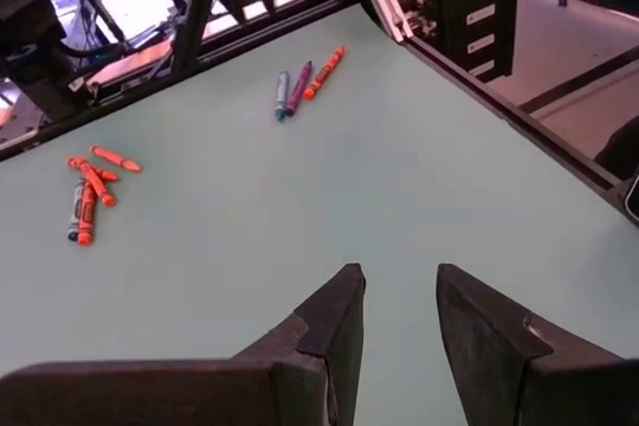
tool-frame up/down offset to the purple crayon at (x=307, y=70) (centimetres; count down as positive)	-6
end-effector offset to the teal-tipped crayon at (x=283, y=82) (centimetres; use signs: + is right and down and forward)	(-9, -5, +31)
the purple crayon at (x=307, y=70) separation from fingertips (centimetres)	33
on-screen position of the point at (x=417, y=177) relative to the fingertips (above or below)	above
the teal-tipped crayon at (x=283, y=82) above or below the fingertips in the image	above
